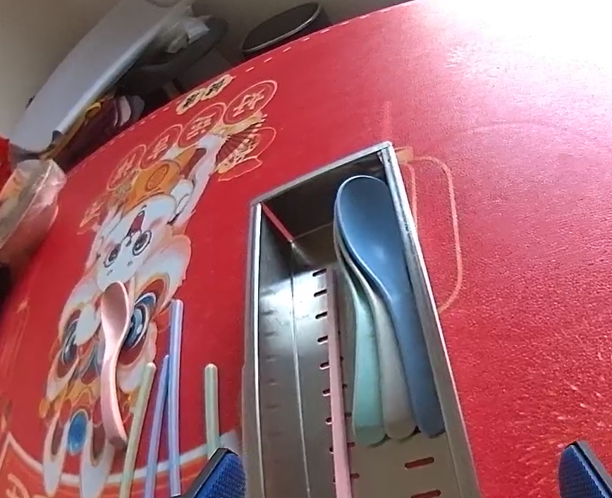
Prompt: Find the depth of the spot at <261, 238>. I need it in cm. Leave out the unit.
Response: 26.0

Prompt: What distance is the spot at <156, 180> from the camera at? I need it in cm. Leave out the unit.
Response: 49.4

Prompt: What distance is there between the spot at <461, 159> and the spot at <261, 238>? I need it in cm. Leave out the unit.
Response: 13.9

